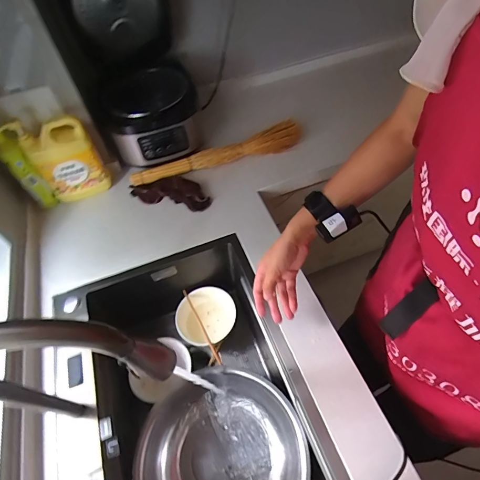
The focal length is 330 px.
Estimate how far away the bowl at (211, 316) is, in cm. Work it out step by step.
Edge pixels: (174, 317), (236, 317)
Actual size ~ 16.0 cm
Apparent size = 236 - 174 = 62 px
Distance from the camera = focal length * actual size / apparent size = 330 * 16.0 / 62 = 85.2 cm
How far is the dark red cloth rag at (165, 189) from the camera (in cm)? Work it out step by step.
Edge pixels: (131, 188), (211, 200)
Actual size ~ 21.8 cm
Apparent size = sqrt((211 - 131)**2 + (200 - 188)**2) = 81 px
Distance from the camera = focal length * actual size / apparent size = 330 * 21.8 / 81 = 88.8 cm
